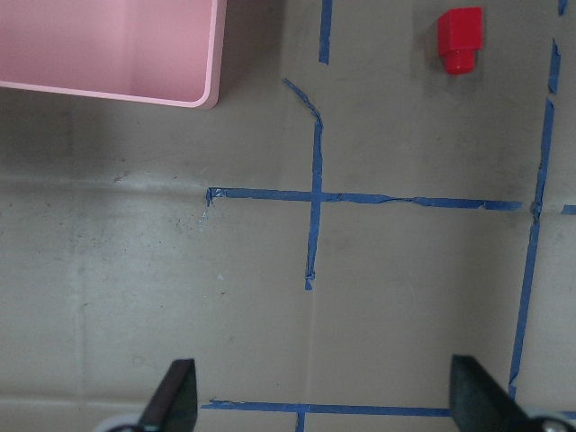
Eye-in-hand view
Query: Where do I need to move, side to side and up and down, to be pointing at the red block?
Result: right: 0.147 m, up: 0.204 m
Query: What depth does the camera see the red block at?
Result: 0.389 m
